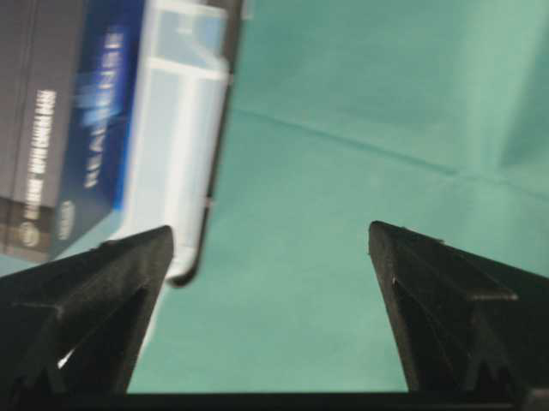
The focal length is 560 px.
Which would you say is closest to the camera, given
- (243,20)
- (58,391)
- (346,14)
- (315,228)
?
(58,391)

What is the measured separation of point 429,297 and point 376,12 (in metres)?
0.259

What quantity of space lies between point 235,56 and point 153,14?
69 millimetres

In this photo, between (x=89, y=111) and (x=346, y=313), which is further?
(x=346, y=313)

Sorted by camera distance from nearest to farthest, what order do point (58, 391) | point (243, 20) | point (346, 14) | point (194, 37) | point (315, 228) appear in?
1. point (58, 391)
2. point (194, 37)
3. point (243, 20)
4. point (346, 14)
5. point (315, 228)

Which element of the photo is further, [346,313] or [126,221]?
[346,313]

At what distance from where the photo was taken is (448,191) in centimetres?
35.9

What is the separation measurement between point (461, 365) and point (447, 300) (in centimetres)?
1.7

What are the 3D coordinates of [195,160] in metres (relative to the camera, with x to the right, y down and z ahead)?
(-0.028, -0.020, 0.207)

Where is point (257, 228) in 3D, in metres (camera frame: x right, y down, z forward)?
(-0.009, 0.010, 0.379)

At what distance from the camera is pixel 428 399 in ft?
0.257

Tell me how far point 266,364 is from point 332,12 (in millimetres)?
247

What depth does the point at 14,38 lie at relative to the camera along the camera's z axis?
0.777ft

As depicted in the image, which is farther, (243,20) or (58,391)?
(243,20)

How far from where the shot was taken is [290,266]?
1.263ft

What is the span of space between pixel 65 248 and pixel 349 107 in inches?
7.38

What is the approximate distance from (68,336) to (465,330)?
0.070m

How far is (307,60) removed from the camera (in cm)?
34.4

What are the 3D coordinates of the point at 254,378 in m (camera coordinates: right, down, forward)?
(-0.012, 0.123, 0.414)

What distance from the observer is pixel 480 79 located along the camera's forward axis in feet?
1.107

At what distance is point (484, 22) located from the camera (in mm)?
328

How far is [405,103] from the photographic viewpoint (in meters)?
0.346

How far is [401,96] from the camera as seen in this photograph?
34.5 centimetres
